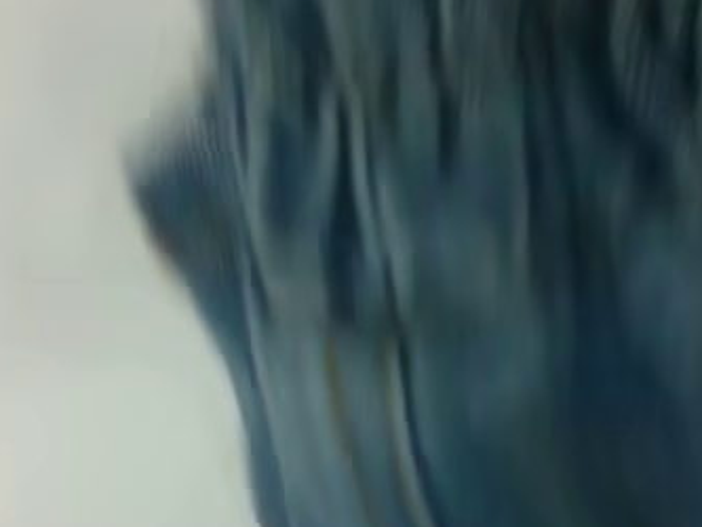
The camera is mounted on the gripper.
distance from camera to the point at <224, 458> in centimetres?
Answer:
21.4
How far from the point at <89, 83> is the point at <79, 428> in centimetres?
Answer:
5.7
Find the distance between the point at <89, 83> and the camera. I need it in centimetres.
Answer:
20.5
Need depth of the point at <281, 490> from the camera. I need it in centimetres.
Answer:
21.3
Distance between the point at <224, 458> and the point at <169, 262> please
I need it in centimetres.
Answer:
3.4
